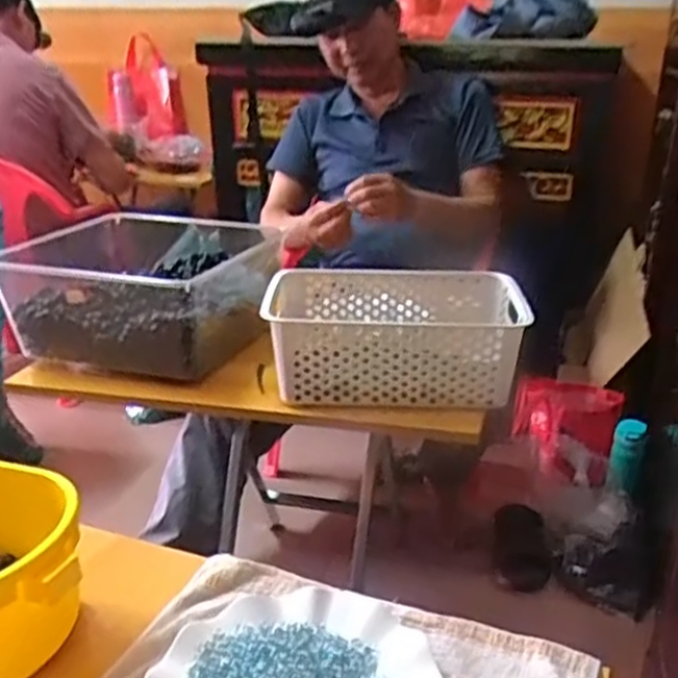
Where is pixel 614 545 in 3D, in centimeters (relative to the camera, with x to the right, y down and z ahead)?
(49.4, 36.8, 133.9)

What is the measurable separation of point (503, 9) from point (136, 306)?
1169 millimetres

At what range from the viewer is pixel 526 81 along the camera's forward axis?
1.780 meters

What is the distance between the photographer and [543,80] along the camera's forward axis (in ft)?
5.850

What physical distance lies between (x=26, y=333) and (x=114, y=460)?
36.87 inches

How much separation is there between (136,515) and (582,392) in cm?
112.8

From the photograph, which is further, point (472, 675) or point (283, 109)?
point (283, 109)

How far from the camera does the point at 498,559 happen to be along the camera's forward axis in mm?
1376

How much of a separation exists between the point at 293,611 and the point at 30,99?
5.820ft

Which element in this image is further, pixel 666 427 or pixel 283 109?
pixel 283 109

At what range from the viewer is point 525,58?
173.4 cm

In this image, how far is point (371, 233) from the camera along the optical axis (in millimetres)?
1536

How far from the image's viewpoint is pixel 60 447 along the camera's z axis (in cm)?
187.6

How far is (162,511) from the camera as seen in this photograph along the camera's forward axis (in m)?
1.301

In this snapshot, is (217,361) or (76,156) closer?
(217,361)

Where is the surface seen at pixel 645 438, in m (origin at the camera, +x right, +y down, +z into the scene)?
(0.601, 0.196, 1.486)

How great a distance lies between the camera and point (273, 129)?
6.391 feet

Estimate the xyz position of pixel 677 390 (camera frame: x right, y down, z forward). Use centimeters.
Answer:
(72.5, 10.9, 163.1)

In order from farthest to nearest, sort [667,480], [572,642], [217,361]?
[667,480]
[572,642]
[217,361]

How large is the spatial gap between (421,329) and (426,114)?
1.000 meters

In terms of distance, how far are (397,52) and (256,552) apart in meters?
1.027

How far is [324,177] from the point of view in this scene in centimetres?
192.2

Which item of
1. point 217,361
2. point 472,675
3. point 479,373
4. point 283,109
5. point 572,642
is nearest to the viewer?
point 472,675
